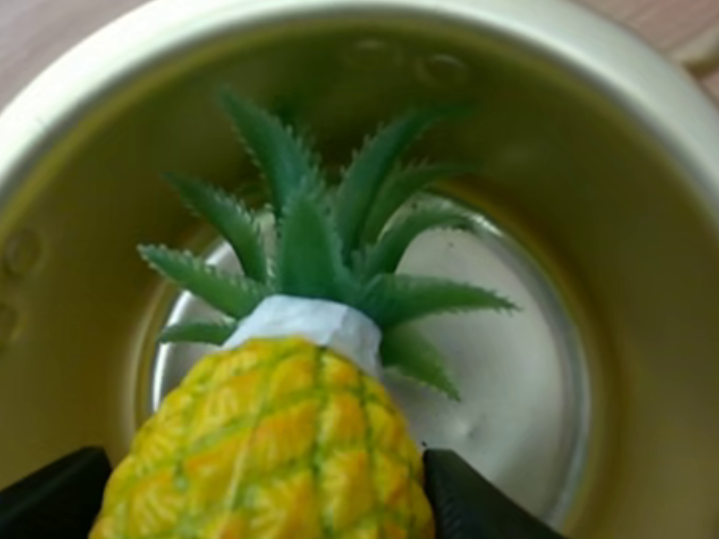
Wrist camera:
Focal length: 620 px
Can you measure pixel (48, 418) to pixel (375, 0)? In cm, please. Approximately 11.9 centimetres.
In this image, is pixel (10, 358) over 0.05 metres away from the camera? Yep
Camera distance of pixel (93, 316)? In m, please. 0.156 metres.
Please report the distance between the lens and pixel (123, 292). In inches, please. Looks like 6.5 inches.
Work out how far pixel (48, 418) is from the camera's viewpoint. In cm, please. It's roughly 14.4 centimetres from the lens.
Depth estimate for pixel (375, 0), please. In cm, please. Estimated at 11.6 centimetres.
